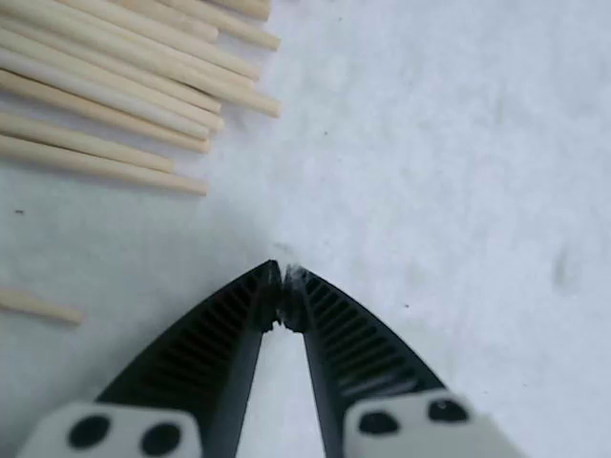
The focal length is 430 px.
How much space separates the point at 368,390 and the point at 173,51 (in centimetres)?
11.5

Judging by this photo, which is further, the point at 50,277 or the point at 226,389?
the point at 50,277

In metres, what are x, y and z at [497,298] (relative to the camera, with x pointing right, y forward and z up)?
(0.067, 0.158, -0.025)

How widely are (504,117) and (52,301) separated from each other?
167mm

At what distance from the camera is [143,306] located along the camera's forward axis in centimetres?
13.5

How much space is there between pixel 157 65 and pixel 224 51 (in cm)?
2.3

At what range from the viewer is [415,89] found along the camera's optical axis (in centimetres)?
15.7

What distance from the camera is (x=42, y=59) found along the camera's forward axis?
0.418 feet

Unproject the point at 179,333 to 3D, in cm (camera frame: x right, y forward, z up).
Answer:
(-3.1, 10.0, -2.4)

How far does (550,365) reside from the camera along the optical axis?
0.161 metres

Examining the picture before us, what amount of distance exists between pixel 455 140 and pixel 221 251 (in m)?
0.094

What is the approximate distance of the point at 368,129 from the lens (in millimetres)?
152

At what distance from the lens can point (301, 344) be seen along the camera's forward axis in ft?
0.466

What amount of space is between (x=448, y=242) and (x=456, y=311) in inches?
0.98

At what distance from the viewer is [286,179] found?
0.146 metres

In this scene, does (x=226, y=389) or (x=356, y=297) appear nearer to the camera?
(x=226, y=389)

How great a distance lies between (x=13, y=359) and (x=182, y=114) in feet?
0.290

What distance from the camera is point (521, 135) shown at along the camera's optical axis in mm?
164

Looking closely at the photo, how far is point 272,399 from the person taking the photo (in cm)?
14.0

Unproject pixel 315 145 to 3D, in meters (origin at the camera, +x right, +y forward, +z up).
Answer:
(0.000, 0.148, 0.029)

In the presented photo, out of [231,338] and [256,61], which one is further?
[256,61]
